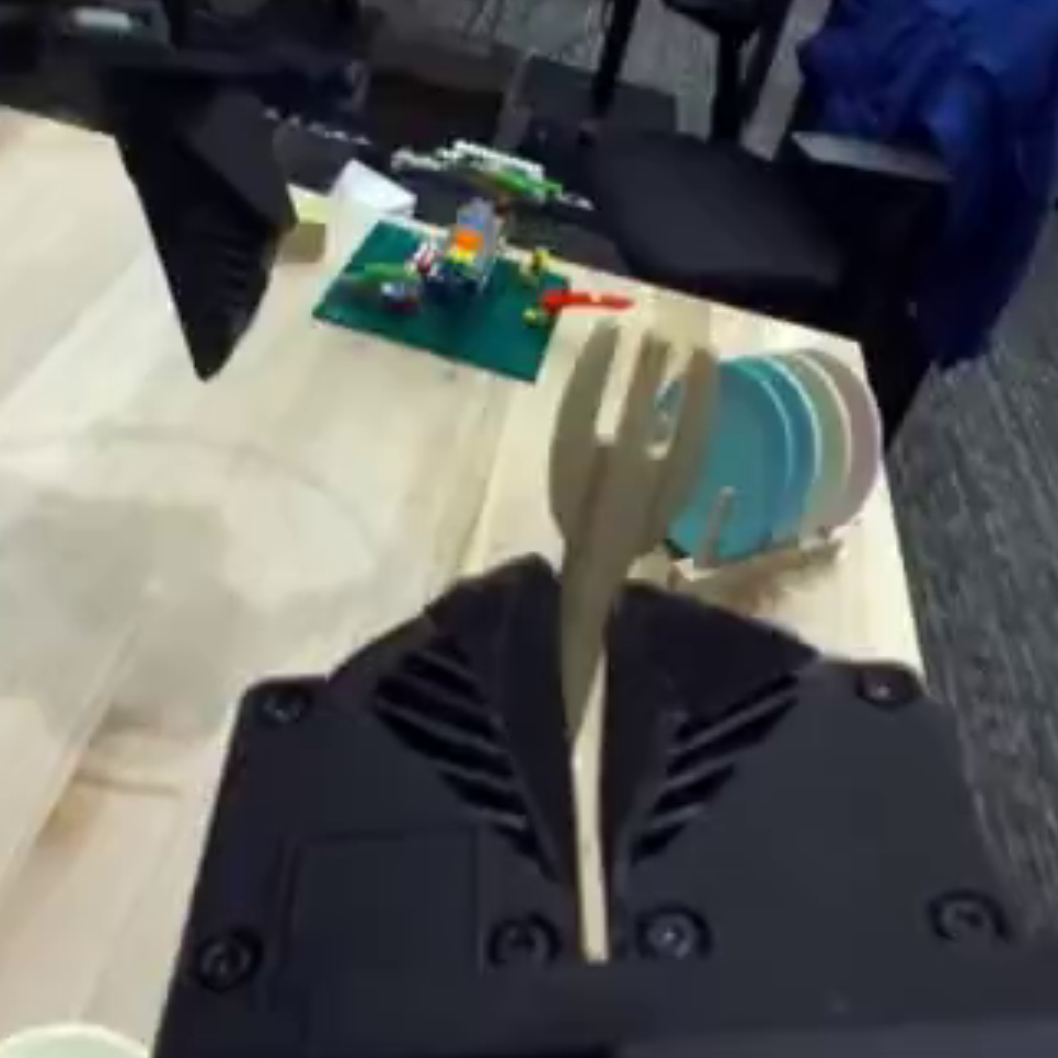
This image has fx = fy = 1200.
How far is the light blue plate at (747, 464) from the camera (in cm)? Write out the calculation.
Real size ≈ 9.9 cm
Edge pixels: (716, 553), (769, 387)
Size in pixels = √((769 − 716)² + (553 − 387)²) = 174 px
Depth = focal length × real size / size in pixels = 1200 × 9.9 / 174 = 68.3 cm
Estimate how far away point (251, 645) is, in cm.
57.9
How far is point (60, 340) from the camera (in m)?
0.725
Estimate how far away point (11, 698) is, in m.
0.522
